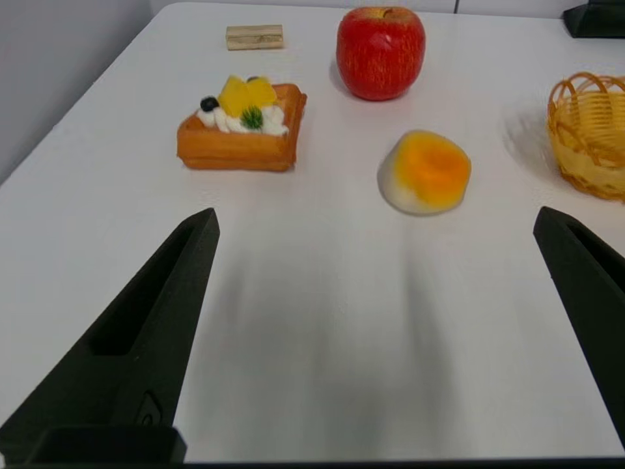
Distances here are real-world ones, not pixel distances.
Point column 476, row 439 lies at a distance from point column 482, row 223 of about 14.2cm.
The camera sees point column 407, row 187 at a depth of 26.9cm.
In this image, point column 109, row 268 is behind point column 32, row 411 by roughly 19.5cm.
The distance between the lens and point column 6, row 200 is 30.8cm.
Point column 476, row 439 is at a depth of 18.3cm.
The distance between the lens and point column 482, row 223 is 27.5cm.
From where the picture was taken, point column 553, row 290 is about 23.6cm away.
